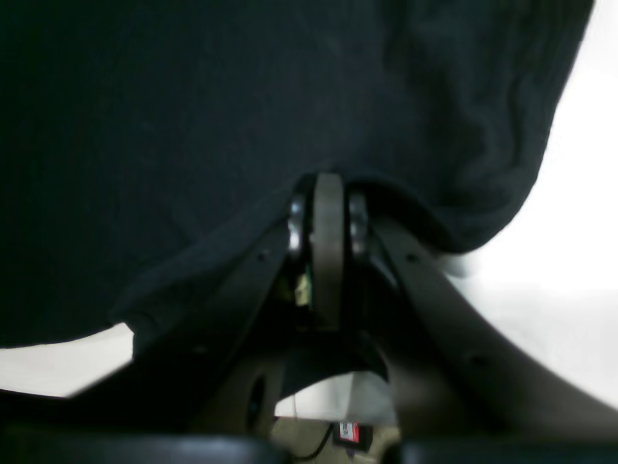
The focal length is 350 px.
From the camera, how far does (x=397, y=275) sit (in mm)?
75

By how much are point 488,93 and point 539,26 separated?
0.112 ft

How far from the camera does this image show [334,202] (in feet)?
0.319

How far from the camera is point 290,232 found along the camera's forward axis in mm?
94

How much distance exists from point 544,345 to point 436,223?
73 mm

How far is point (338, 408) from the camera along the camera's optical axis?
0.177 metres

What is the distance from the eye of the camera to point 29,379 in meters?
0.250

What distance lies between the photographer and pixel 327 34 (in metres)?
0.165

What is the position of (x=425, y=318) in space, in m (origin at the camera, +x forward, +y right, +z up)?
(0.063, 0.021, -0.016)

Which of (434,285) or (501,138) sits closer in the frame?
(434,285)

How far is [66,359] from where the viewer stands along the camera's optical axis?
9.13 inches

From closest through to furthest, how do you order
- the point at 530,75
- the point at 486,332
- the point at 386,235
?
the point at 486,332 < the point at 386,235 < the point at 530,75

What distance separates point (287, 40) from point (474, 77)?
0.088 m

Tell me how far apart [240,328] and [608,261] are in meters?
0.154

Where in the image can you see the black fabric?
(149,129)

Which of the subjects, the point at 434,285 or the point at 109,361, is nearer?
the point at 434,285

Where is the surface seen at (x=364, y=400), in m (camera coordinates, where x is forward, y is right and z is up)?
(0.170, 0.027, -0.082)

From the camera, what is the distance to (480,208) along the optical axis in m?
0.141
